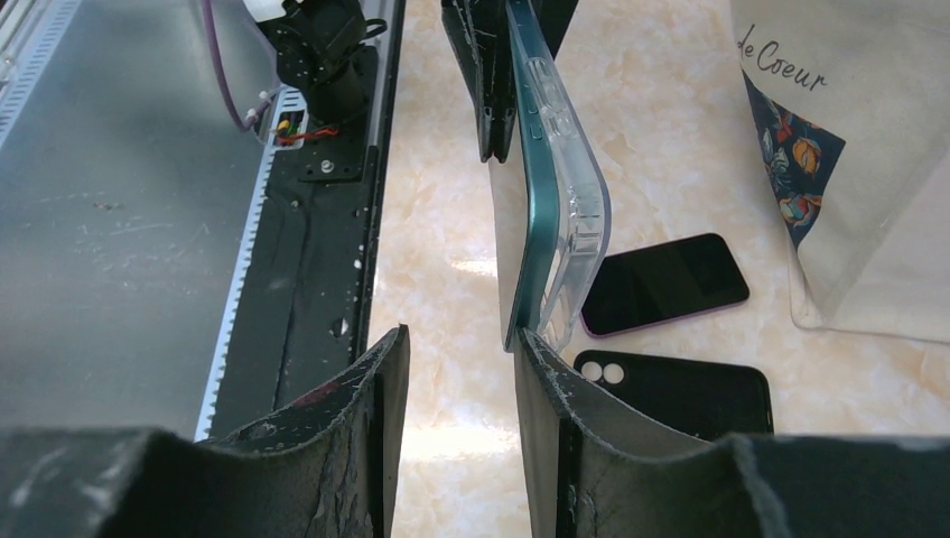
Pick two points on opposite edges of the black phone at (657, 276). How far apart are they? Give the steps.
True size ~ 6.9 cm
Opposite edges: (651, 247), (668, 320)
Apparent size = sqrt((668 - 651)**2 + (320 - 247)**2) = 75 px
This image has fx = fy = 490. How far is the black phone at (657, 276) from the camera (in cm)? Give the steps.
Distance = focal length * true size / apparent size = 490 * 6.9 / 75 = 45.1 cm
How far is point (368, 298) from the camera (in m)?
0.454
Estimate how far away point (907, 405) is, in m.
0.368
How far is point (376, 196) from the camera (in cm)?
51.0
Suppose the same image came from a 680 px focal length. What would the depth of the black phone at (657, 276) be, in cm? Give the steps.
Distance = focal length * true size / apparent size = 680 * 6.9 / 75 = 62.6 cm
